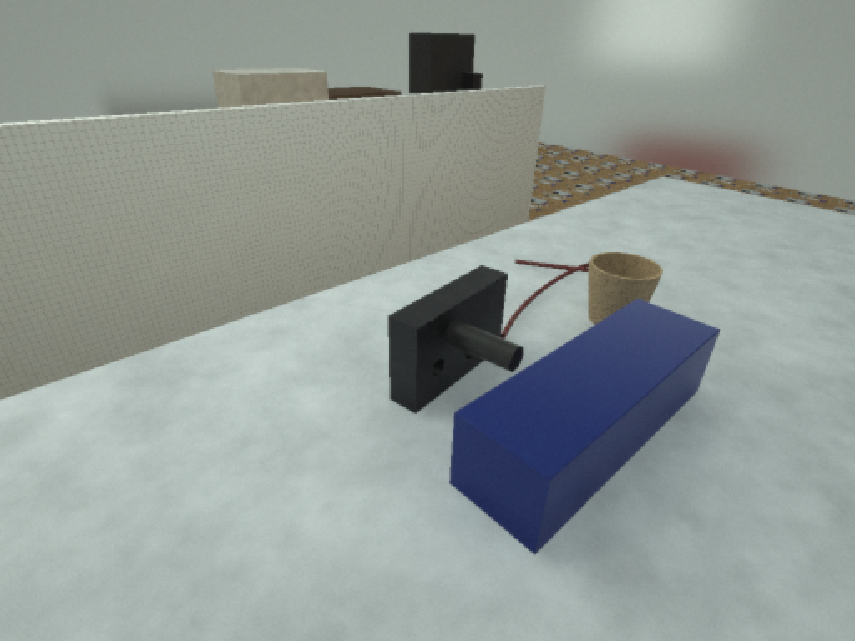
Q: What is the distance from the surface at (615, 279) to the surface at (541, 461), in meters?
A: Roughly 0.264 metres.
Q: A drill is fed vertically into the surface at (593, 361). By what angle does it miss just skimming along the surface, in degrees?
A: Roughly 90°.
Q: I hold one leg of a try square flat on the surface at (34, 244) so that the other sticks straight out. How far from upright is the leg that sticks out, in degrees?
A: Roughly 90°.
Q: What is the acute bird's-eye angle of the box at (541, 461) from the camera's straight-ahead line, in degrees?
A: Roughly 47°.
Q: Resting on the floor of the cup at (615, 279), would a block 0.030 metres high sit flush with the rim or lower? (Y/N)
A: Y.
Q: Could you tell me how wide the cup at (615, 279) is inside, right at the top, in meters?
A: Roughly 0.063 metres.
